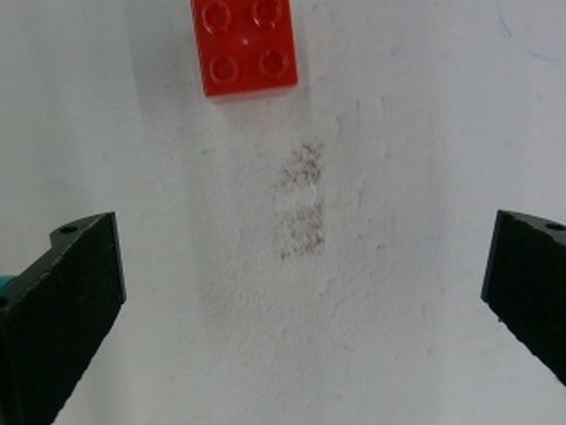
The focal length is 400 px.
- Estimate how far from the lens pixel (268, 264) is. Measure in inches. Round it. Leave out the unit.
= 7
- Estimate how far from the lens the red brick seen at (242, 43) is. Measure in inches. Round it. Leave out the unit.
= 5
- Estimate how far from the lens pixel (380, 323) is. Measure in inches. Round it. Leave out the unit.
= 8
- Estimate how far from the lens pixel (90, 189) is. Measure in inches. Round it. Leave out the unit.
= 7
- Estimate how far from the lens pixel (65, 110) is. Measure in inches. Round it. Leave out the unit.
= 7
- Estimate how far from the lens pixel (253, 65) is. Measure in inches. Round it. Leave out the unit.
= 5
